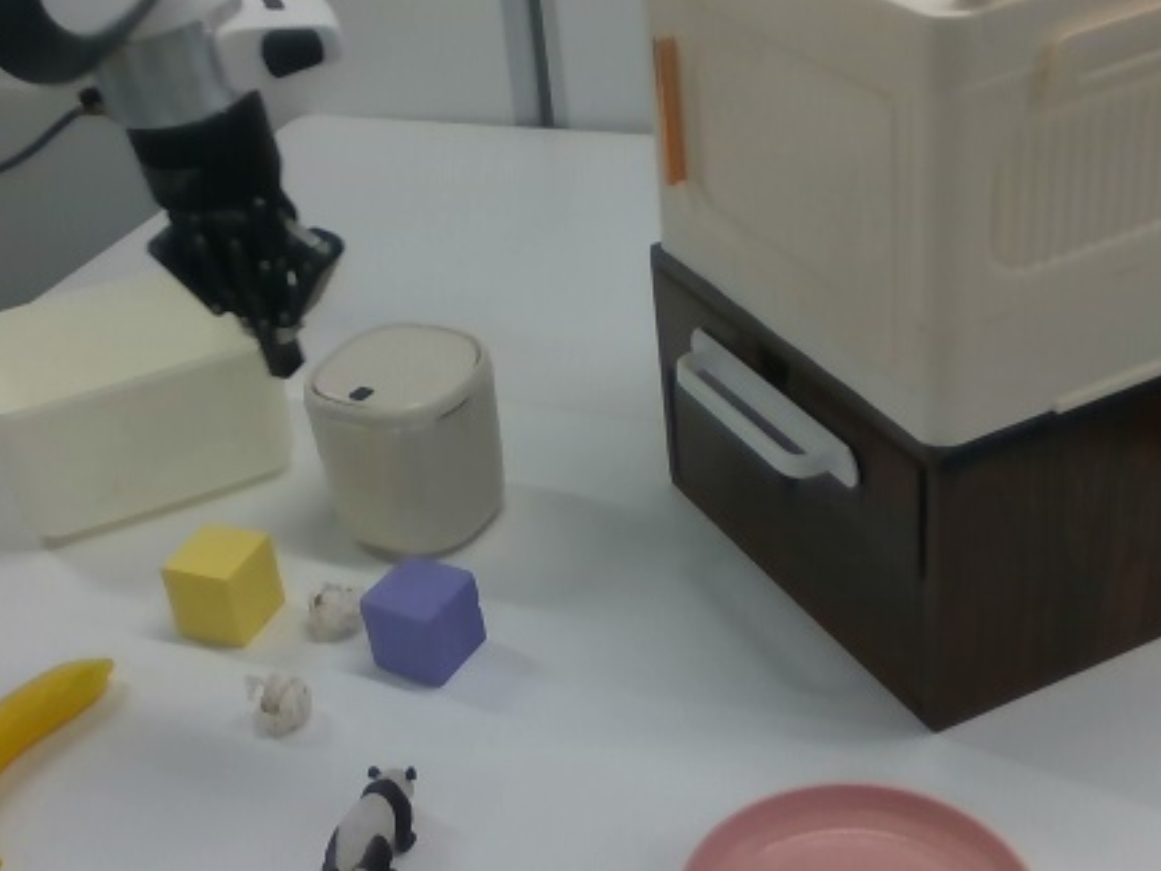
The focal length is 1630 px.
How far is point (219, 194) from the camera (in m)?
0.869
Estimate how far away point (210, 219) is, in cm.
91.1
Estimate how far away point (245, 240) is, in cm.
90.1
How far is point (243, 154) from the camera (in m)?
0.865
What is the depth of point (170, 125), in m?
0.852
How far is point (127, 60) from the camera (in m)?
0.816
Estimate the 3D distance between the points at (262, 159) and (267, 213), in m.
0.030
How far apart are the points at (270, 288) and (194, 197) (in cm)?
8.0
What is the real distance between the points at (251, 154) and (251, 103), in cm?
2.7
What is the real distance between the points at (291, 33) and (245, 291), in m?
0.156
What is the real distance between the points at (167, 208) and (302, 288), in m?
0.085
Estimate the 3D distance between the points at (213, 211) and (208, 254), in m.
0.048
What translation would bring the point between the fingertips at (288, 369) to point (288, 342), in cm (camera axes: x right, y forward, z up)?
0.3, -2.6, 1.4
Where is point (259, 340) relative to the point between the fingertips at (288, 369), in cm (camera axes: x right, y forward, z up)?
-1.5, -2.2, 1.6
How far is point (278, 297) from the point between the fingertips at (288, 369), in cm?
4.9
